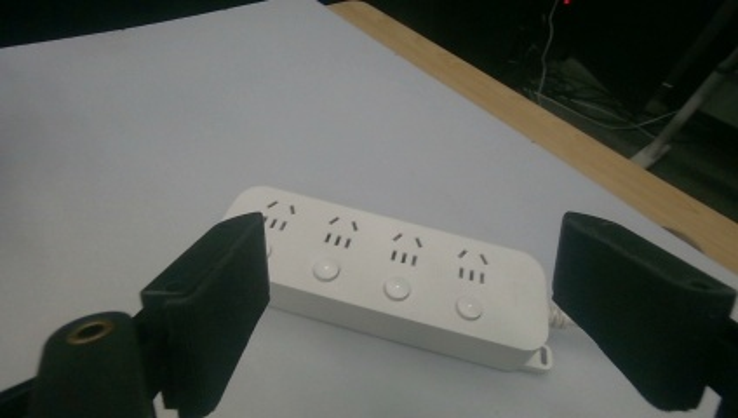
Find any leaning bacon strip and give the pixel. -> I can't find the leaning bacon strip in this picture.
